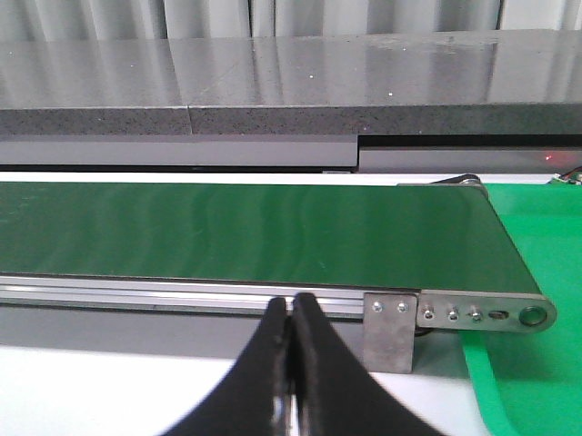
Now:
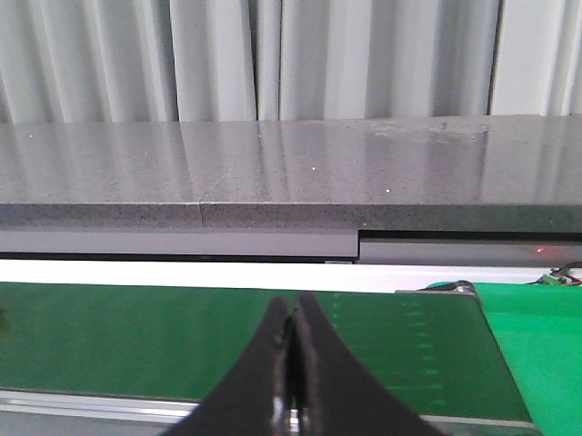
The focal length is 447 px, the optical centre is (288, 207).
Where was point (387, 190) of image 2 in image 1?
[390, 94]
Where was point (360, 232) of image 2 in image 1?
[360, 138]
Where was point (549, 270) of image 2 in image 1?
[558, 174]
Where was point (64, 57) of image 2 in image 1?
out of view
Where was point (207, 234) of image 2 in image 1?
[198, 143]
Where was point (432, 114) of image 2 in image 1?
[438, 30]
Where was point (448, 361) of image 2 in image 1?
[452, 245]
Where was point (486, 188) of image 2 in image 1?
[495, 91]
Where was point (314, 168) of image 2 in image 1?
[311, 76]
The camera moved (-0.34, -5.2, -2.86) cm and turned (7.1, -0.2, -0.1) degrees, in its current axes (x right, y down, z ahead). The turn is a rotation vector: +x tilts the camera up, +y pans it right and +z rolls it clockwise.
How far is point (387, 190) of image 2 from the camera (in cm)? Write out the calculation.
Match in image 1: (390, 94)
Lens distortion: small
Without the rotation = (390, 94) rotated by (-7.1, 0.2, 0.1) degrees = (389, 152)
Shift in y = 152 - 190 = -38 px
Pixels from centre = 152 - 207 = -55 px
Depth = (focal length * move down - pixels from centre * move ahead) / shift = (447 * (-5.2) - (-55) * (-2.86)) / (-38) = (-2324.4 - 157.3) / (-38) = -2481.7 / (-38) = 65.3 cm
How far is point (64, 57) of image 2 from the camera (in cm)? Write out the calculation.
Match in image 1: out of view, so can't triangulate
Estimated depth: about 120.4 cm
